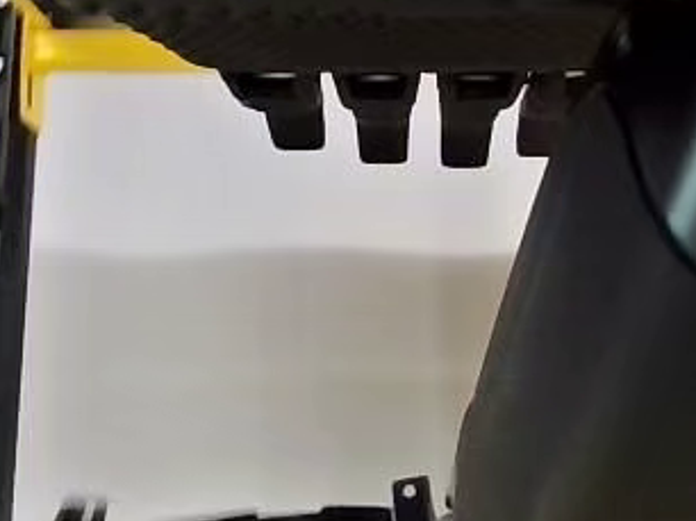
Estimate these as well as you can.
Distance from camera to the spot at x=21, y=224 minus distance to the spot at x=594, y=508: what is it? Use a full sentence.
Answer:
The spot at x=21, y=224 is more remote from the camera than the spot at x=594, y=508 by 53.6 cm.
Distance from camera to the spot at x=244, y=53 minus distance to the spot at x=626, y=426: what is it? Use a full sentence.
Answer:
The spot at x=244, y=53 is more remote from the camera than the spot at x=626, y=426 by 2.4 cm.
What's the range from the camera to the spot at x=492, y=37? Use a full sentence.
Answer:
The distance from the camera to the spot at x=492, y=37 is 7.5 cm.
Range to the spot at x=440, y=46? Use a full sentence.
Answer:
The spot at x=440, y=46 appears at a camera distance of 7.9 cm.
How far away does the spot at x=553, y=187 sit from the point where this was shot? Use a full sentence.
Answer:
The range from the camera to the spot at x=553, y=187 is 6.9 cm.
